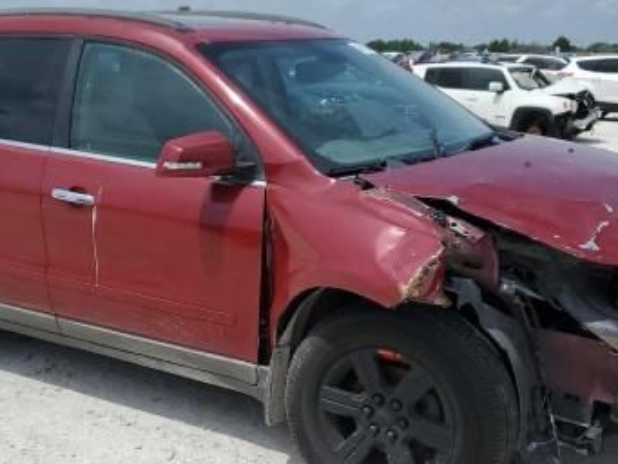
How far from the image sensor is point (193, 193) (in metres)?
4.13

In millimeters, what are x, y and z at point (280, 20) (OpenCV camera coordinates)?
(-152, -1084, 5262)

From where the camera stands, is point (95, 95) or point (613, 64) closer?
point (95, 95)

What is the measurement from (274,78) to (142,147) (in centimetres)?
64

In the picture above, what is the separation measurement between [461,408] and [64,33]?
253 cm

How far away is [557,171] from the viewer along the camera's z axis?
4159 mm

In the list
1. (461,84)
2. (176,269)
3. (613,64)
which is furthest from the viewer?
(613,64)

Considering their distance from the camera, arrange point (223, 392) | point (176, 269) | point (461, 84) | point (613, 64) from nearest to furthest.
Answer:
point (176, 269)
point (223, 392)
point (461, 84)
point (613, 64)

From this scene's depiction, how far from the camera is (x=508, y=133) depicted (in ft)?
16.9

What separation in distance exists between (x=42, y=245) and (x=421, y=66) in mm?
16491

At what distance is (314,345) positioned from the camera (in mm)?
3854

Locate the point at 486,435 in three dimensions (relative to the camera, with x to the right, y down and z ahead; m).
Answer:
(0.63, 0.72, 3.54)

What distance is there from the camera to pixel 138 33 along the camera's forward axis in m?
4.45

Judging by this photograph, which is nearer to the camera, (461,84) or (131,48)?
(131,48)

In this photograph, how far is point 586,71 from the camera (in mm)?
24676

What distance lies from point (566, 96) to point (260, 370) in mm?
16000

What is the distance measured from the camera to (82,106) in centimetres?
455

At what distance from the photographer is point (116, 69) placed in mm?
4489

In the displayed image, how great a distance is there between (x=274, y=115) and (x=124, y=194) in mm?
746

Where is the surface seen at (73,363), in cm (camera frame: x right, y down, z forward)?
(-130, 73, 548)

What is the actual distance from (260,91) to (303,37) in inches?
30.8

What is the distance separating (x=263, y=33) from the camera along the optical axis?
4.73 metres

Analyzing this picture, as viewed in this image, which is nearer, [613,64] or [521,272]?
[521,272]
